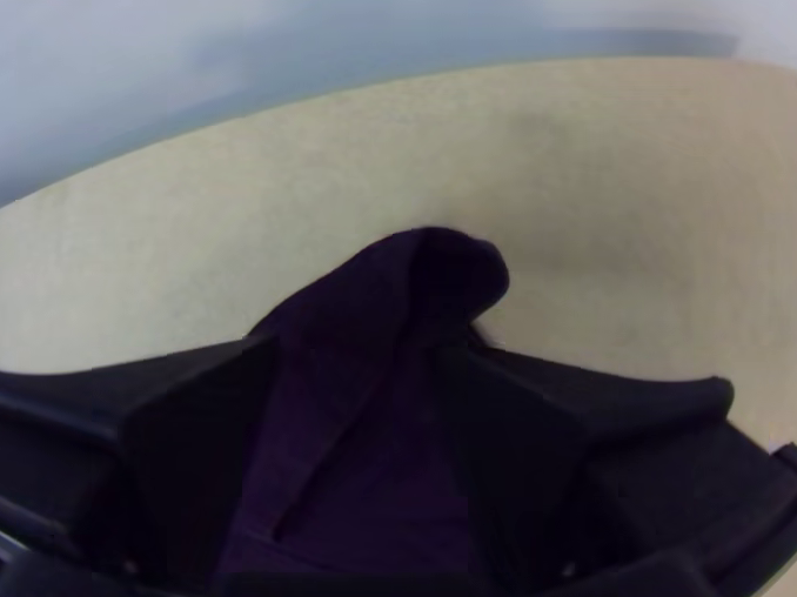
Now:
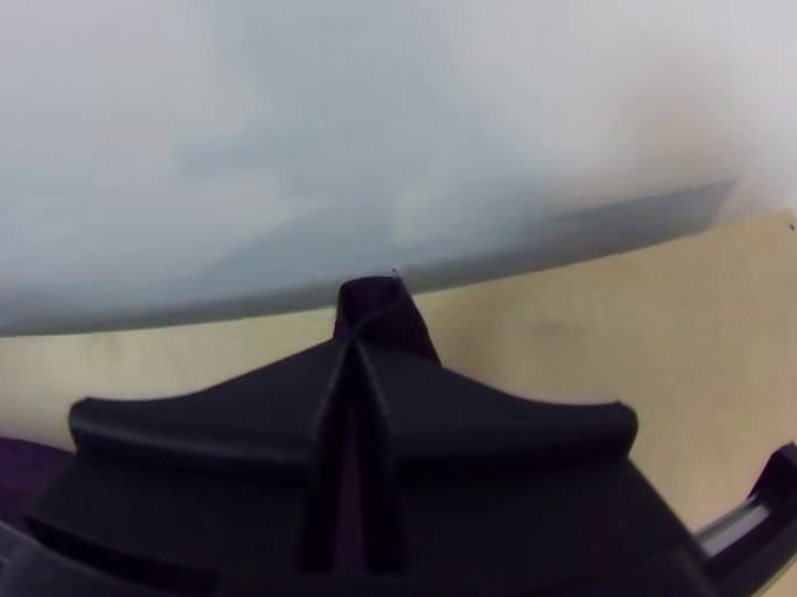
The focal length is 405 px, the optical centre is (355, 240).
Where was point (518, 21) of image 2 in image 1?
out of view
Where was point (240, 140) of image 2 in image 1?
out of view
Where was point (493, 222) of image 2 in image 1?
[463, 24]
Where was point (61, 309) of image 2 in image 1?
[23, 178]
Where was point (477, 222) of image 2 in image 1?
[445, 22]
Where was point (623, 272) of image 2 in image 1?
[615, 74]
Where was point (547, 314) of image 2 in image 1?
[528, 104]
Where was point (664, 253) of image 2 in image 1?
[661, 65]
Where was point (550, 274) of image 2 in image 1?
[529, 66]
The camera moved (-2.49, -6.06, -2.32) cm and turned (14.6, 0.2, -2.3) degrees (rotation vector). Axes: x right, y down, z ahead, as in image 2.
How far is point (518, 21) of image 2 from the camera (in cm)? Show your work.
In image 1: out of view, so can't triangulate
Estimated depth ≈ 15.4 cm
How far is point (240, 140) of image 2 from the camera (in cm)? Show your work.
In image 1: out of view, so can't triangulate
Estimated depth ≈ 19.3 cm
